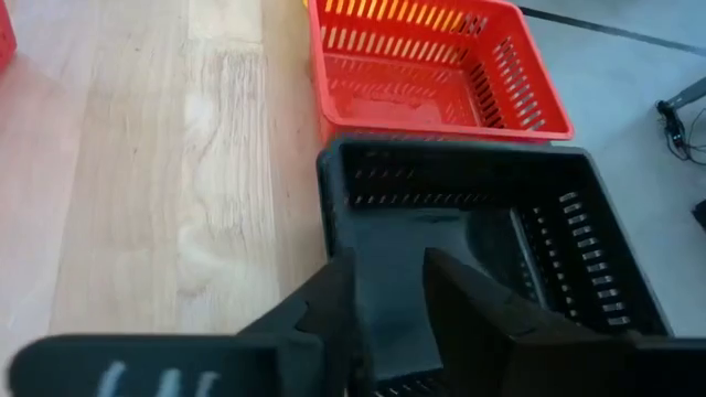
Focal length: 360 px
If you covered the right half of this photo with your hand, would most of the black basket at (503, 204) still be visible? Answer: no
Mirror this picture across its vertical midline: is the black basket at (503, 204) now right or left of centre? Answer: left
